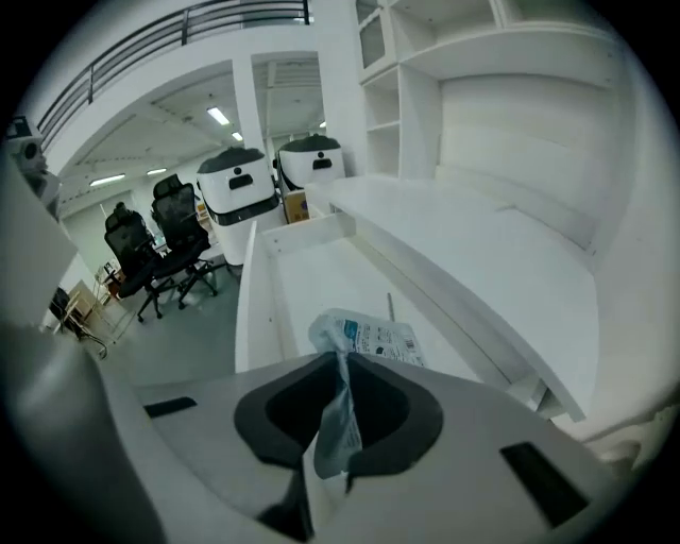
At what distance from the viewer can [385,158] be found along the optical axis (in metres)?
0.764

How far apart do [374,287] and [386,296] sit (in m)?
0.034

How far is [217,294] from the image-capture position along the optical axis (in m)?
1.344

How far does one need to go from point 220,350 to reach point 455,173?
1.725 m

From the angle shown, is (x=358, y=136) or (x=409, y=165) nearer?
(x=409, y=165)

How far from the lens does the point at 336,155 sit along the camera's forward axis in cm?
120.5

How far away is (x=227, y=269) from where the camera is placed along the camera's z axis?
1.619 meters

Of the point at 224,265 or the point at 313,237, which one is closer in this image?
the point at 313,237

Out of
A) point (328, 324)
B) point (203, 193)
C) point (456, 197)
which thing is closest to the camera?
point (328, 324)

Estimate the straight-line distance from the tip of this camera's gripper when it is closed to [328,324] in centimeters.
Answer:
2.2

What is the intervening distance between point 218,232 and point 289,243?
1.012 m

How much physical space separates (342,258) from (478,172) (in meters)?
0.661

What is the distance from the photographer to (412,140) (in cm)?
51.9

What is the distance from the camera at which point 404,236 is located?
225mm

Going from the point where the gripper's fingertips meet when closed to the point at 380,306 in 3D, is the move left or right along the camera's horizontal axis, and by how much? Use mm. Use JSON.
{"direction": "right", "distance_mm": 81}

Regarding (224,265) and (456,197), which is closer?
(456,197)

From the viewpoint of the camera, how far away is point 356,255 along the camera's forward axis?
0.426m

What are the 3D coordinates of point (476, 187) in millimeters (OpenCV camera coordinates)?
(549, -348, 492)

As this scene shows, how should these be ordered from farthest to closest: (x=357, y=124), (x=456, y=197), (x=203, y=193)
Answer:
(x=357, y=124) > (x=203, y=193) > (x=456, y=197)

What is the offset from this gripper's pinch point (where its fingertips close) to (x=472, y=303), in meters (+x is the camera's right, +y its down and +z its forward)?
(0.139, -0.022, 0.028)

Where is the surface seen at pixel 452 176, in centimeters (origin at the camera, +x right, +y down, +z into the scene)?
(49.9, -43.5, 57.6)

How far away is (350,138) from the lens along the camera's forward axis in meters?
1.224

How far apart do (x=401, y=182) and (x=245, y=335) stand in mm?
718

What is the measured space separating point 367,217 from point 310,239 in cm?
22.8

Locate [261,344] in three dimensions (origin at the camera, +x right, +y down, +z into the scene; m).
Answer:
(-0.094, 0.085, 0.169)

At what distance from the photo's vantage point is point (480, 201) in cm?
38.4

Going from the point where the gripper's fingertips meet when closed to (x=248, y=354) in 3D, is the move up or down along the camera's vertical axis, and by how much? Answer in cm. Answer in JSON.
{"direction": "down", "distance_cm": 2.2}
